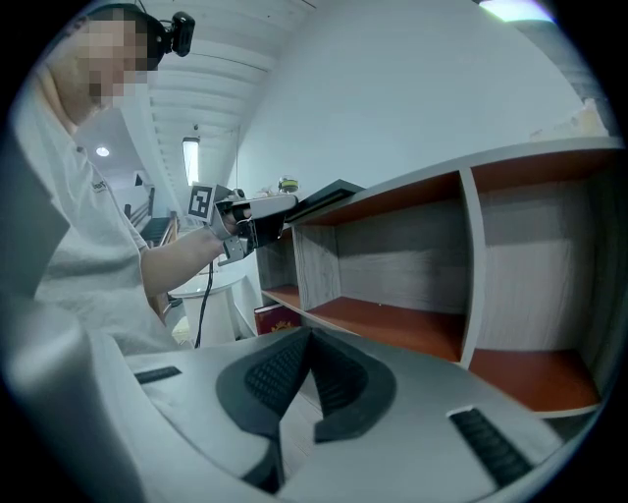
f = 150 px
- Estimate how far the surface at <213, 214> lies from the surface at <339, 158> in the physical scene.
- 36.0 centimetres
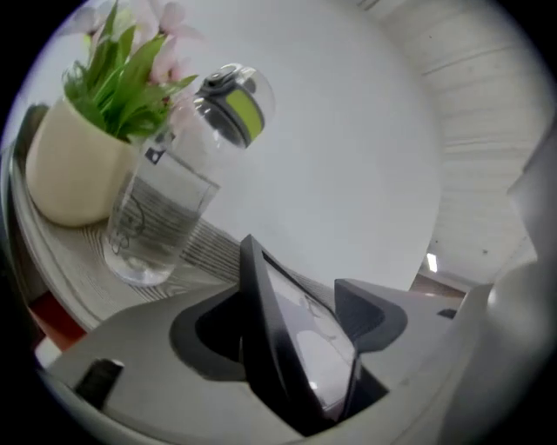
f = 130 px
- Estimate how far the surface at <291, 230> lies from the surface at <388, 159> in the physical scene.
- 28.0 centimetres
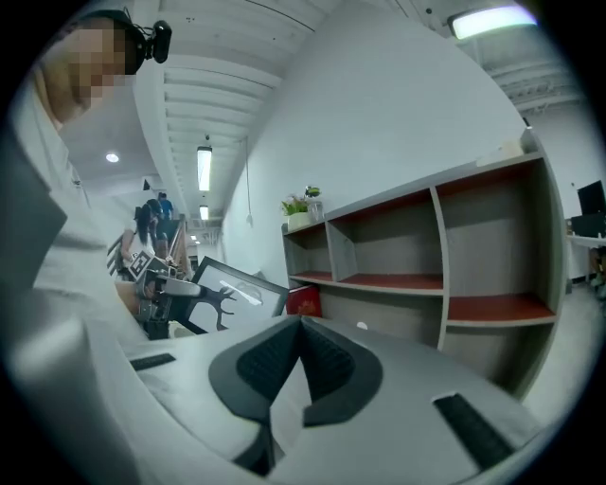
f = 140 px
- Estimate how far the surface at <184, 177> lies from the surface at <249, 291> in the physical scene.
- 320.8 centimetres
